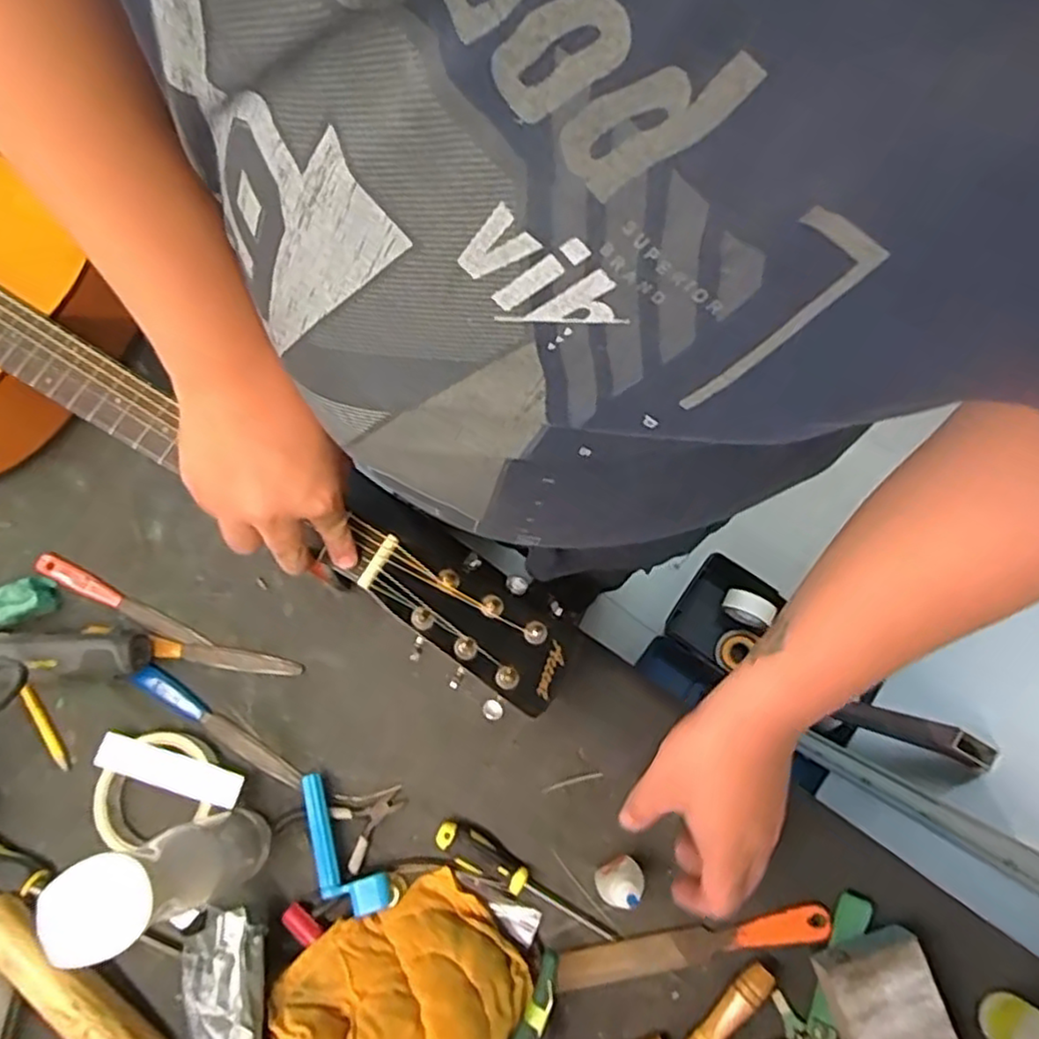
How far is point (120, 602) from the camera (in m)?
0.591
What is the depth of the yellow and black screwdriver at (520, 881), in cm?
51.7
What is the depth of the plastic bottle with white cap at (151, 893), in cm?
44.9
